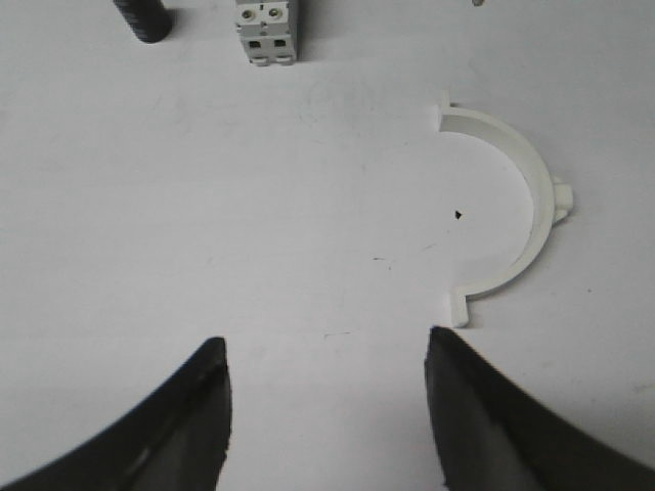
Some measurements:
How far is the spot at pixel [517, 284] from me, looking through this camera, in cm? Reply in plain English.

Its depth is about 30 centimeters.

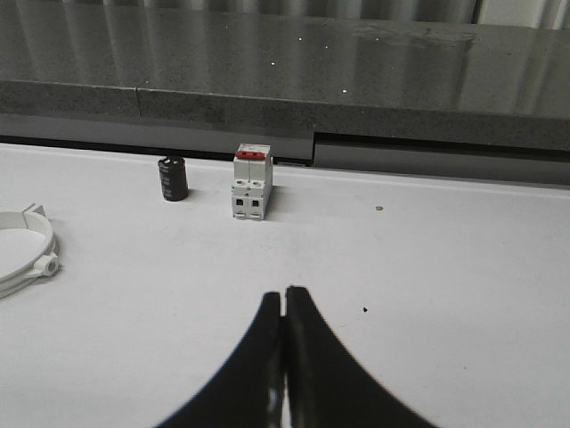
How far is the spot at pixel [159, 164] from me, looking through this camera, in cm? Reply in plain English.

Its depth is about 50 centimeters.

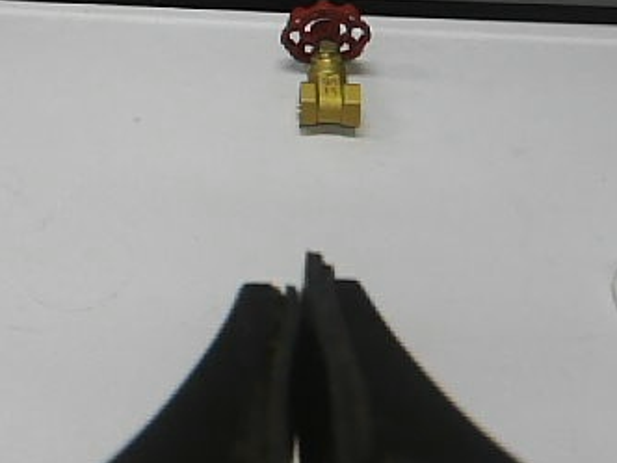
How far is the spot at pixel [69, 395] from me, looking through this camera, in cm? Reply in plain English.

Its depth is about 38 centimeters.

